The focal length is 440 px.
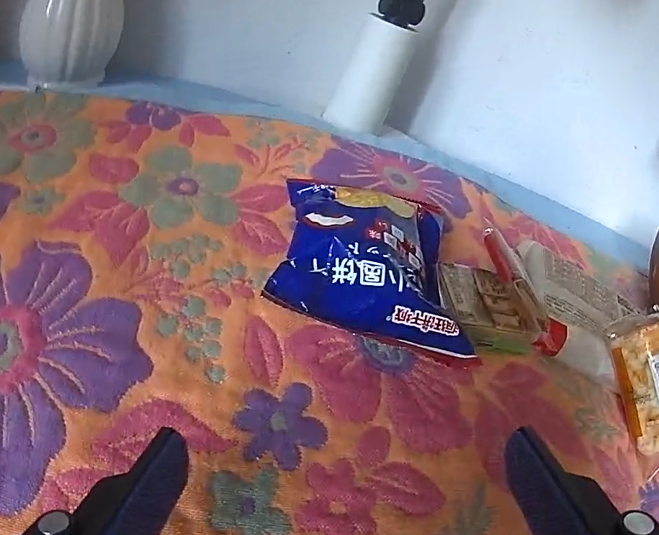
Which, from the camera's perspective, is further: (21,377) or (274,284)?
(274,284)

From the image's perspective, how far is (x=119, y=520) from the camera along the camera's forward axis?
66 millimetres

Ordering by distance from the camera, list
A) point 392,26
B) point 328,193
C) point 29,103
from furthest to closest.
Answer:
point 392,26
point 29,103
point 328,193

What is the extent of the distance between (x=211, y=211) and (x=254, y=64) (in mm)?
229

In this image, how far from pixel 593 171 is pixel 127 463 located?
54.3 cm

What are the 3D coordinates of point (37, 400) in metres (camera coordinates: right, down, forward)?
(-0.097, 0.041, 0.119)

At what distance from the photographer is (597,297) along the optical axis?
0.261 meters

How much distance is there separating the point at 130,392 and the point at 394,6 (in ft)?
1.015

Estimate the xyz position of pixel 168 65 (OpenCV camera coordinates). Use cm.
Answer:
(-15.5, -19.8, 38.0)

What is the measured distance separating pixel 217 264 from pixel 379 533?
0.437 ft

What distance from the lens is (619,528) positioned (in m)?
0.058

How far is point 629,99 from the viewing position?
0.397 meters

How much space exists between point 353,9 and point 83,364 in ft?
1.191

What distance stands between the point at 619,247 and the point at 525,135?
0.598 feet

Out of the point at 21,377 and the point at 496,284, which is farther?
the point at 496,284

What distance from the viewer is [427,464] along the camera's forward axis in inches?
6.10

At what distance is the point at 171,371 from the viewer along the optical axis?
0.150m

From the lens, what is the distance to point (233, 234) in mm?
221

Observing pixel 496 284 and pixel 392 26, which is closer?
pixel 496 284

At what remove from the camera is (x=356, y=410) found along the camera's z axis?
16.4 cm

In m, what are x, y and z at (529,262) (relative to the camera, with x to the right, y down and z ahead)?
(0.129, -0.005, 0.270)

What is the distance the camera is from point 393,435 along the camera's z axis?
161 mm

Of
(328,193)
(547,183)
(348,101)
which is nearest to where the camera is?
(328,193)
